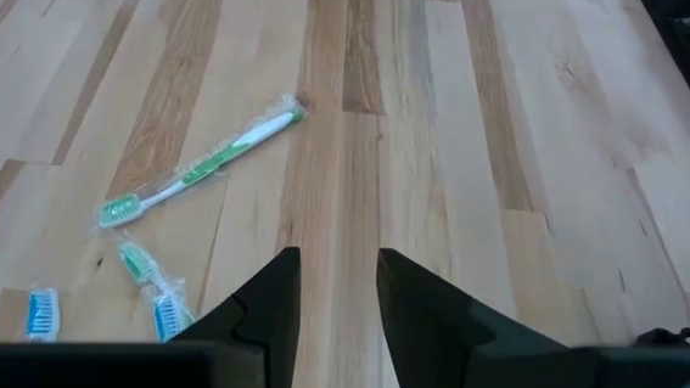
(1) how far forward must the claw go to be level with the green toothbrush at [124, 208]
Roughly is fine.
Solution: 17 centimeters along the approach axis.
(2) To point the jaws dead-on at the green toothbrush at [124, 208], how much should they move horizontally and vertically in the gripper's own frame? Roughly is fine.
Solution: Move 14 centimeters left and 5 centimeters down.
